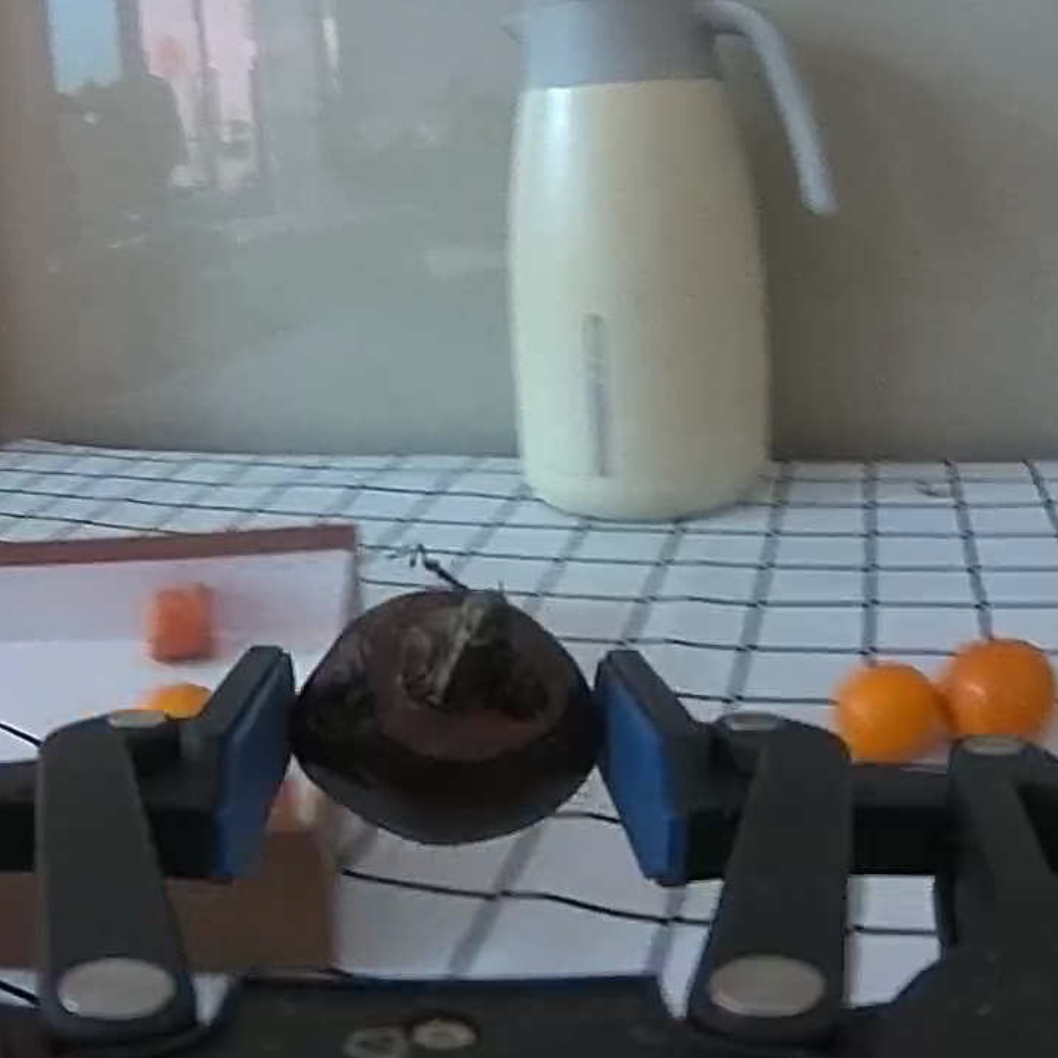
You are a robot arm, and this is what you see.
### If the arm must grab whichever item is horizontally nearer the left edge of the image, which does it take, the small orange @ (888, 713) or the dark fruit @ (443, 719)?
the dark fruit

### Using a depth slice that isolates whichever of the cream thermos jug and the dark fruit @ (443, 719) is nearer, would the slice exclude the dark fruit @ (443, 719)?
no

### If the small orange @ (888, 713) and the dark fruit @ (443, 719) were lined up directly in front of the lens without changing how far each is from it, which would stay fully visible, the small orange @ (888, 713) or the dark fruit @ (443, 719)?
the dark fruit

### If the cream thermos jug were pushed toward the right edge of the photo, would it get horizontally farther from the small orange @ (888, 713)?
no

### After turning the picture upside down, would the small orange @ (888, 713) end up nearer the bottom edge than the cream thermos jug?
no

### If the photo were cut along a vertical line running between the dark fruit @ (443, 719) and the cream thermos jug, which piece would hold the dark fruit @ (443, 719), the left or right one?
left

